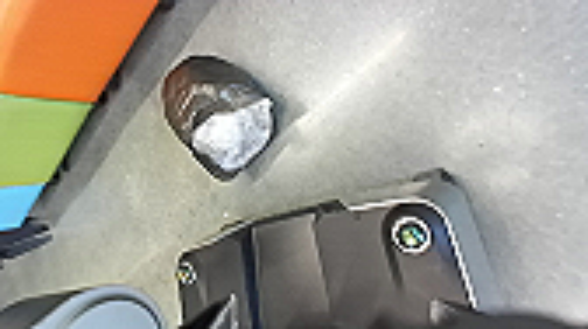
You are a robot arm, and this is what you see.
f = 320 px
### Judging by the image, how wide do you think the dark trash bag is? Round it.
The dark trash bag: about 0.32 m.

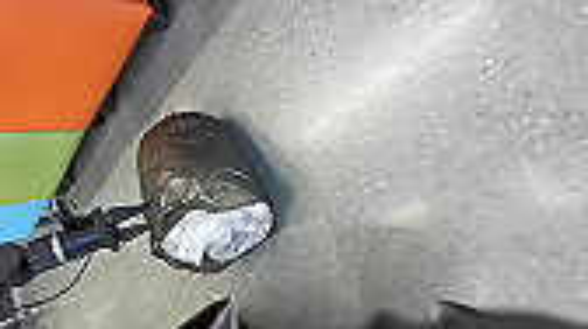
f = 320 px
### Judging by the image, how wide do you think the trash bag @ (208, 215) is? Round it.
The trash bag @ (208, 215): about 0.23 m.

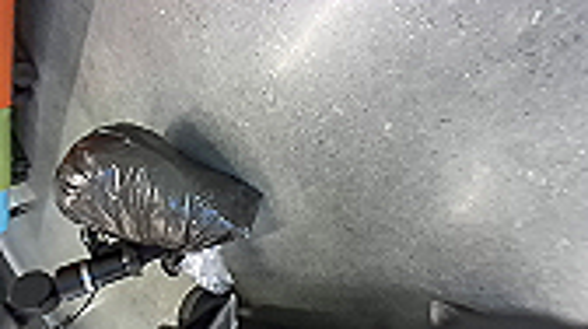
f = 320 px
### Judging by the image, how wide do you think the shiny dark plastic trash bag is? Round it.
The shiny dark plastic trash bag: about 0.16 m.

